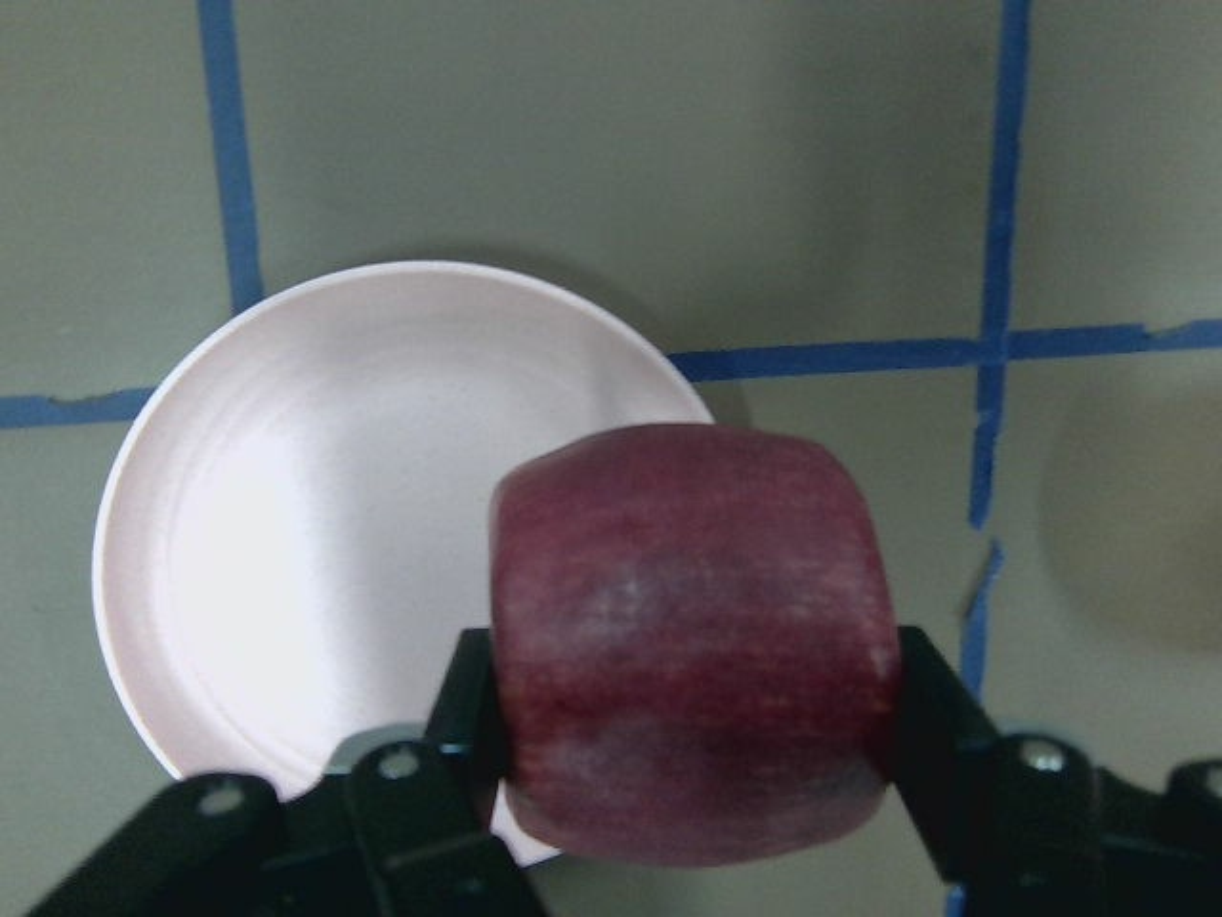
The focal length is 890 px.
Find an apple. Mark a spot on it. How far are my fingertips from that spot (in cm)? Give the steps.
Where the fingertips would meet: pixel (690, 672), depth ≈ 15.9 cm
Apple: pixel (697, 648), depth ≈ 12.7 cm
Ahead = object depth - fingertip depth = 12.7 - 15.9 = -3.2 cm
Right of the fingertips ≈ -0.1 cm
Down from the fingertips ≈ -1.1 cm
Straight-line distance = √(ahead² + right² + down²) = √((-3.2)² + (-0.1)² + (-1.1)²) = 3.4 cm
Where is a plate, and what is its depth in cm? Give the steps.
Pixel: (291, 545)
Edge pixels: (132, 720), (546, 284)
Size in pixels = √((546 - 132)² + (720 - 284)²) = 601 px
Physical size ≈ 18.0 cm
Distance from the camera = focal length · physical size / size in pixels = 890 · 18.0 / 601 = 26.7 cm
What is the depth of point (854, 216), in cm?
28.4
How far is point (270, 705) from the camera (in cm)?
29.2
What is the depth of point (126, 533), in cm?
26.2
